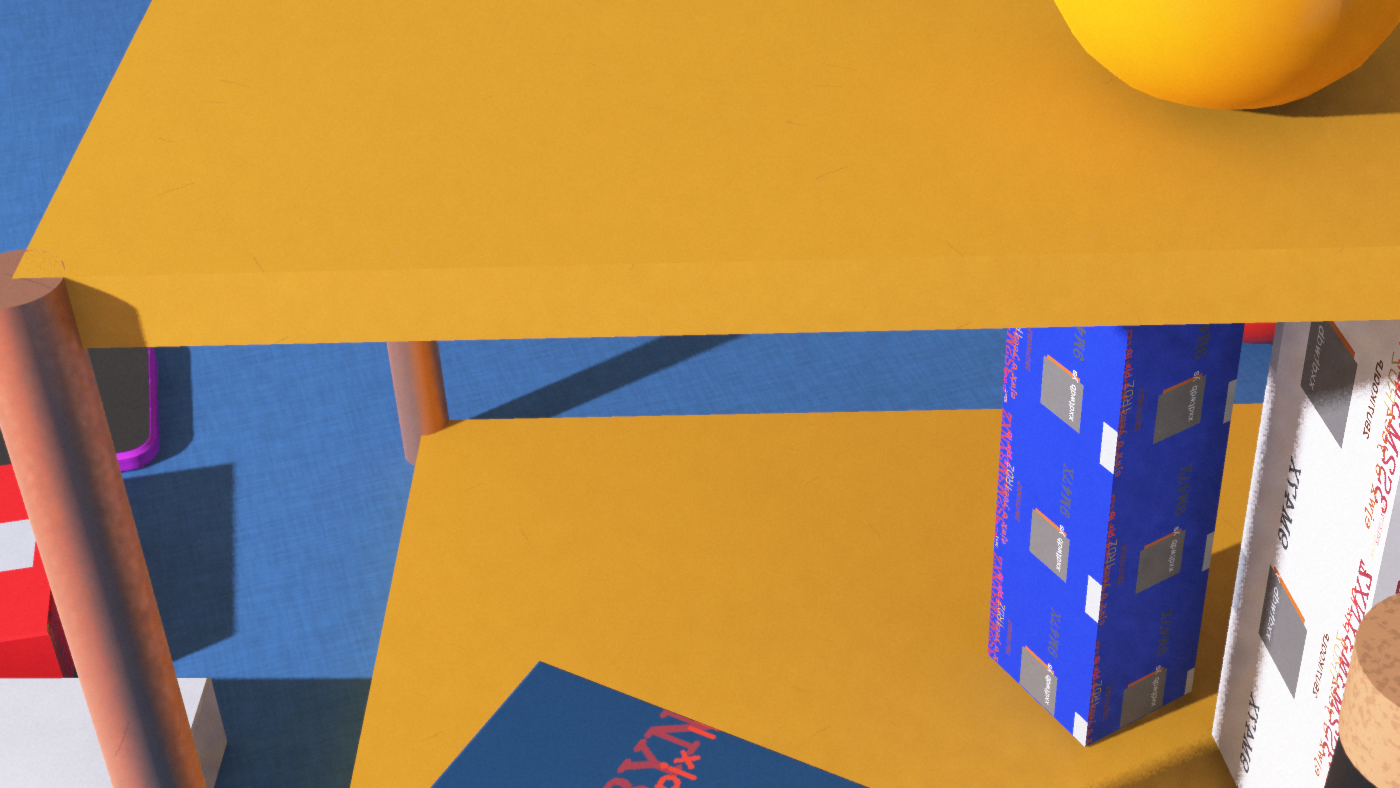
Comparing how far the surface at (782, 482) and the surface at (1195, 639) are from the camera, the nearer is the surface at (1195, 639).
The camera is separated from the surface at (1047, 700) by 58.7cm.
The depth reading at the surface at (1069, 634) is 56.4cm.
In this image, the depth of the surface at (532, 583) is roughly 64.2cm.
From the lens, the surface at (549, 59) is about 38.3cm away.
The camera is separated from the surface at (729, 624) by 62.4cm.
